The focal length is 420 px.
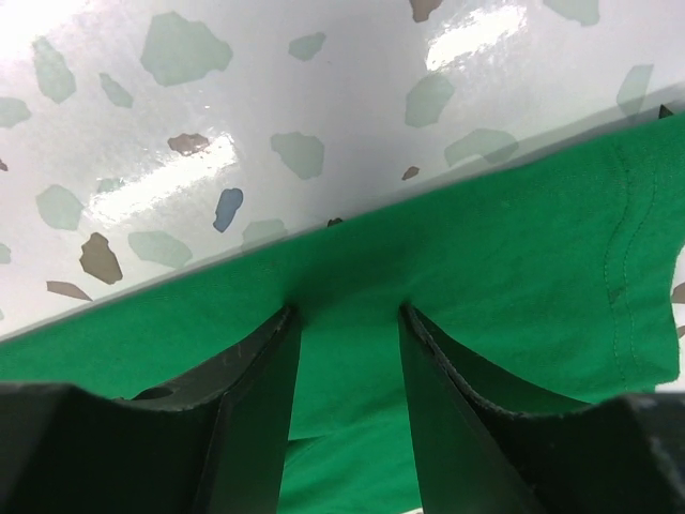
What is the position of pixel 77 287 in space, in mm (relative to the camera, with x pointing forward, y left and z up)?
(137, 90, -8)

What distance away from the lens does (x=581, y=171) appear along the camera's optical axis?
11.6cm

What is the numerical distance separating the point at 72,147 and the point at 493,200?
114 millimetres

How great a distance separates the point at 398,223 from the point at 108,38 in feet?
0.28

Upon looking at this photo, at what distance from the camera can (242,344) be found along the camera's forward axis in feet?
0.34

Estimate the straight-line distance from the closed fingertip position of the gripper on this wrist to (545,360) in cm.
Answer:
8.0

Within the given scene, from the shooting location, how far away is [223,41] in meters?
0.09

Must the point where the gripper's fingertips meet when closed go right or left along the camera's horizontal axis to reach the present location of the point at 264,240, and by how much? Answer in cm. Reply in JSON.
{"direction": "left", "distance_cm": 2.5}

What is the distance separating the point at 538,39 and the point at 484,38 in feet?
0.04

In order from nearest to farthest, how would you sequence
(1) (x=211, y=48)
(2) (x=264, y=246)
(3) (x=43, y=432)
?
(3) (x=43, y=432) < (1) (x=211, y=48) < (2) (x=264, y=246)

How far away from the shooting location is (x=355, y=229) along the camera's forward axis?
12.7cm

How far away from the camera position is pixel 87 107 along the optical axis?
10.0 cm

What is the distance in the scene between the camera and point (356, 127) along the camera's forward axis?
10.7 cm

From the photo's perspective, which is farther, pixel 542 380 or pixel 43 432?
pixel 542 380

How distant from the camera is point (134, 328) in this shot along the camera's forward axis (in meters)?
0.15

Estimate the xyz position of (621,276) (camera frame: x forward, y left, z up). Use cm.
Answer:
(14.1, -9.1, -0.4)

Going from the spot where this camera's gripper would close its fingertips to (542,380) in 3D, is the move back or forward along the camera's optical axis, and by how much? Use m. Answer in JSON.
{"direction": "forward", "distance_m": 0.020}

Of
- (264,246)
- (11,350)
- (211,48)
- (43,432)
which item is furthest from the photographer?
(11,350)

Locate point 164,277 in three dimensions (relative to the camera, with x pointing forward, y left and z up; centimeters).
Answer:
(13.7, 6.1, -0.5)

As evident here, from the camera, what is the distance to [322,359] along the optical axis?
160 millimetres

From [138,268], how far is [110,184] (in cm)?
3.0

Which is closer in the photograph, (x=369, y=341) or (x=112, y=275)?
(x=112, y=275)

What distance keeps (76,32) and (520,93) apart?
103 millimetres

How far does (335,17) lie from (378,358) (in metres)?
0.12

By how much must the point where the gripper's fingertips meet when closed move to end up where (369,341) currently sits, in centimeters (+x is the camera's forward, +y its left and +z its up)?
(0.6, -0.8, -1.1)

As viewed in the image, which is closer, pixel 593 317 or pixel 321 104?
pixel 321 104

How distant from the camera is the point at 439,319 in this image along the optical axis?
14.9cm
